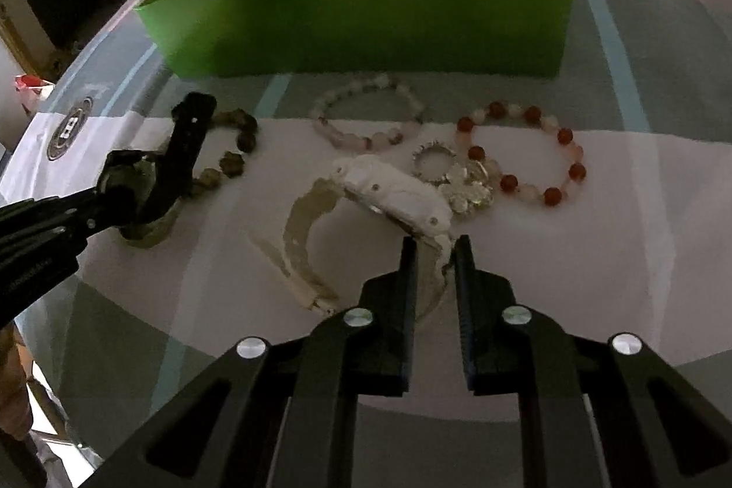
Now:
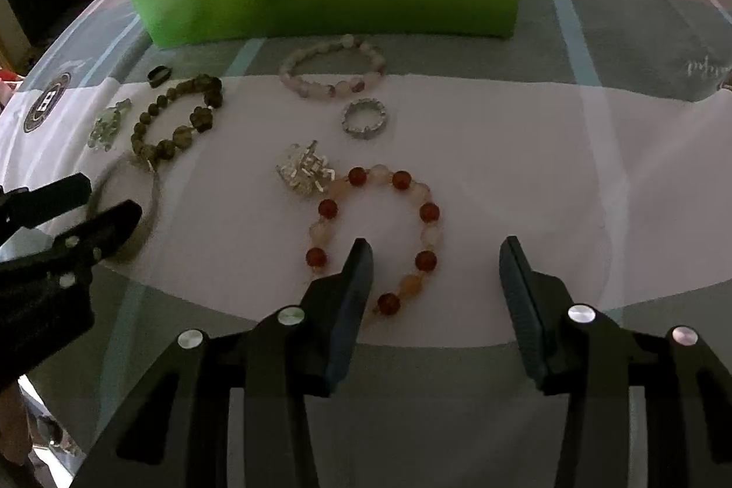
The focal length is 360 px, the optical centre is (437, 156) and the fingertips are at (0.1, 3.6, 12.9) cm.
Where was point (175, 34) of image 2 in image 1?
[196, 64]
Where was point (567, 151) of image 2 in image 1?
[614, 208]
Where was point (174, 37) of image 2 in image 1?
[195, 68]
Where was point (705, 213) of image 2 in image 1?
out of view
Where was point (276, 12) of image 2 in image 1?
[303, 45]
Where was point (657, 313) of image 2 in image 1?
[693, 373]
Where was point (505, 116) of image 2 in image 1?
[552, 171]
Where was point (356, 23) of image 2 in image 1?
[391, 54]
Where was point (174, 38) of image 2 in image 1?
[196, 68]
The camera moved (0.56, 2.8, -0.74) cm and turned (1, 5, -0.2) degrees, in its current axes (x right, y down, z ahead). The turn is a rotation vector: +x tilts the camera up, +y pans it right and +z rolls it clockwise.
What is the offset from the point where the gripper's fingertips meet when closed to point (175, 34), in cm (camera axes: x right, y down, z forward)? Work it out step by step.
In image 1: (196, 64)
Lens distortion: too large to triangulate
Estimated depth ≈ 20.4 cm
Right of the camera ≈ -19.6 cm
Down from the camera ≈ -9.1 cm
From the fingertips = (right, down, depth) - fingertips = (-19.6, -9.1, 20.4) - (0.1, 3.6, 12.9) = (-19.7, -12.7, 7.5) cm
Between the fingers? no
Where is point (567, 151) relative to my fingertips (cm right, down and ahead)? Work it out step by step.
In image 1: (614, 208)
Lens distortion: too large to triangulate
Estimated depth ≈ 15.9 cm
Right of the camera ≈ 6.0 cm
Down from the camera ≈ -0.2 cm
From the fingertips = (right, down, depth) - fingertips = (6.0, -0.2, 15.9) - (0.1, 3.6, 12.9) = (5.9, -3.8, 3.0) cm
Between the fingers? no
